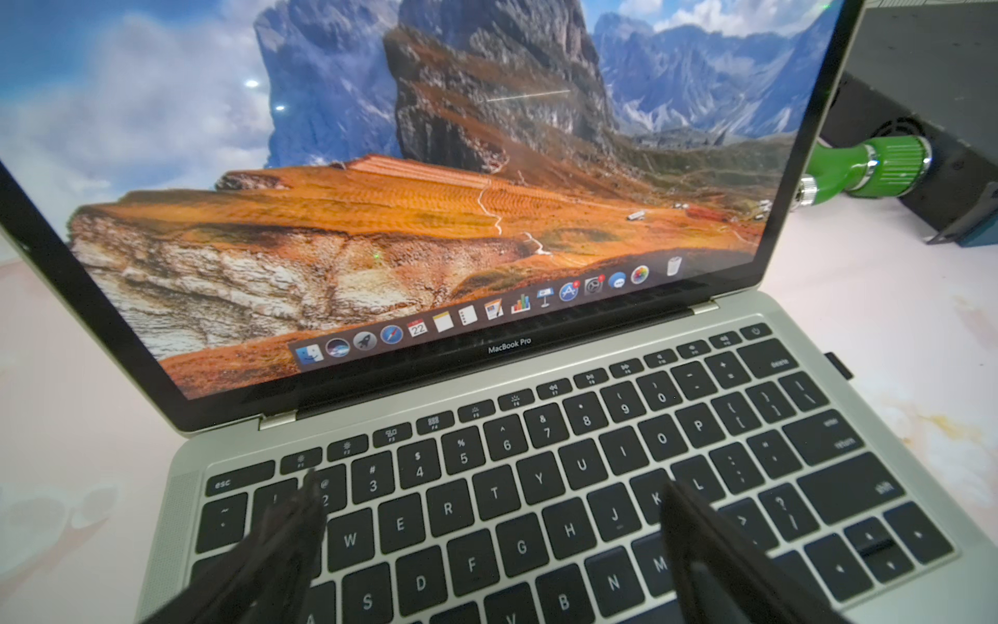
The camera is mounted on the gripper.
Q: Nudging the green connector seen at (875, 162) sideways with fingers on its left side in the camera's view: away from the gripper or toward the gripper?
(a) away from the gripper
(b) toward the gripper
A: (a)
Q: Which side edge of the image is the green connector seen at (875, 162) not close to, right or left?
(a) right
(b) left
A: (b)
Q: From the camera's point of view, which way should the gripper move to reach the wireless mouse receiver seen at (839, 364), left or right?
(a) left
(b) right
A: (b)
